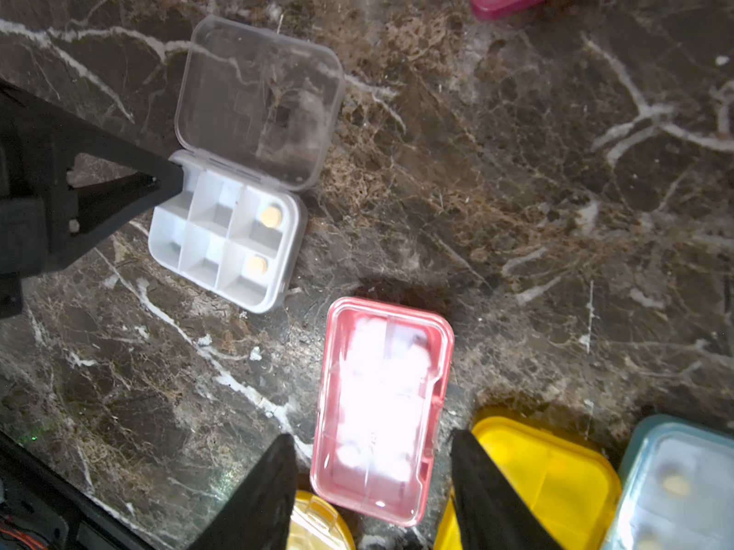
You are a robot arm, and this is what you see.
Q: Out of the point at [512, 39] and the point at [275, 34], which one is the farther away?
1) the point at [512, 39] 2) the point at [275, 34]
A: 2)
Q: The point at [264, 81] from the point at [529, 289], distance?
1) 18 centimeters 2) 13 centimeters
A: 1)
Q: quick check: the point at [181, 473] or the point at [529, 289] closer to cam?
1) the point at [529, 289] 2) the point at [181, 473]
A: 1)
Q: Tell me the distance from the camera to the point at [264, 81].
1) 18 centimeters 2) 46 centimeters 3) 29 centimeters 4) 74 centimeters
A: 1)
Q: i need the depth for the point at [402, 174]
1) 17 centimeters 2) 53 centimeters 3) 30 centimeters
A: 1)
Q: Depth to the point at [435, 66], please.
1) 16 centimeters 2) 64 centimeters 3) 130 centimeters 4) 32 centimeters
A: 1)
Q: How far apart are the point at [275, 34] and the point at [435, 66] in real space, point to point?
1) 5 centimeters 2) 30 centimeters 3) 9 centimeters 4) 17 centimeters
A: 3)
